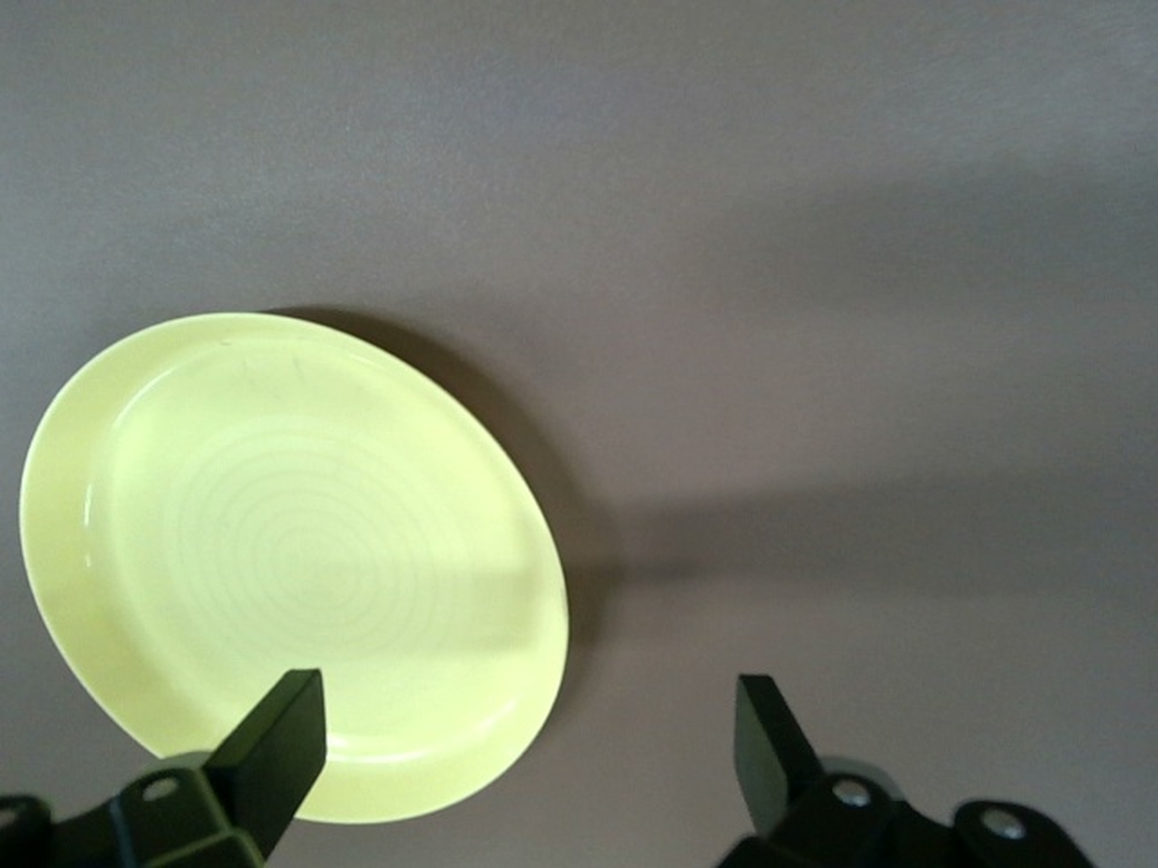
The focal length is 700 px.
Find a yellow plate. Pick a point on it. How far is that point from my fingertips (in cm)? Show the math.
Where the fingertips would meet: pixel (537, 691), depth ≈ 16.4 cm
Yellow plate: pixel (270, 545), depth ≈ 23.6 cm
Forward = object depth - fingertip depth = 23.6 - 16.4 = 7.2 cm
Right of the fingertips ≈ -9.5 cm
Down from the fingertips ≈ -2.3 cm
Straight-line distance = √(forward² + right² + down²) = √(7.2² + (-9.5)² + (-2.3)²) = 12.1 cm
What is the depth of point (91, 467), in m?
0.230
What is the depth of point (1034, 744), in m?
0.224
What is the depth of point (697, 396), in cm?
20.5
